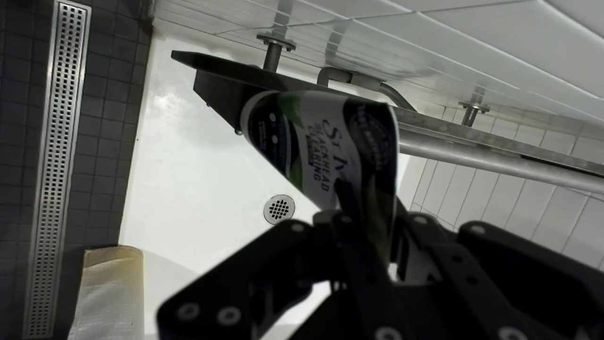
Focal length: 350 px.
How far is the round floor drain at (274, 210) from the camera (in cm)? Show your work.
True size: about 11.4 cm
Opposite edges: (264, 214), (293, 203)
Size in the image = sqrt((293 - 264)^2 + (214 - 203)^2) = 31 px
Depth = focal length * true size / size in the image = 350 * 11.4 / 31 = 128.7 cm
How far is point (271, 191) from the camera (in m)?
1.201
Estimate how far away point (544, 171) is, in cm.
46.2
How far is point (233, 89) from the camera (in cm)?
28.0
